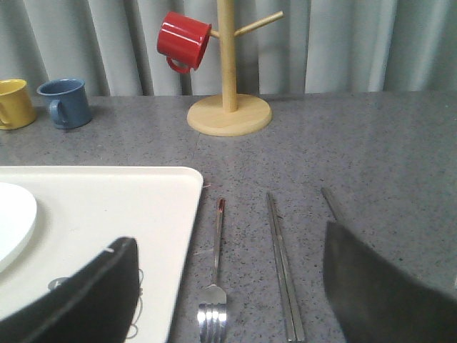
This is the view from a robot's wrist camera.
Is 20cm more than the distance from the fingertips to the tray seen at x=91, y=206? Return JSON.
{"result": false}
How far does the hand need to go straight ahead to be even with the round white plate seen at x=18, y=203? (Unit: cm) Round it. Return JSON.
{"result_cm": 28}
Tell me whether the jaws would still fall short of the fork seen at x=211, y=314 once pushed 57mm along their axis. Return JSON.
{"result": true}
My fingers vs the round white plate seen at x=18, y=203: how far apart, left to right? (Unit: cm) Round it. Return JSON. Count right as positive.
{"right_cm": -25}
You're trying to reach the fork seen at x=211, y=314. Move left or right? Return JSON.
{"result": "left"}
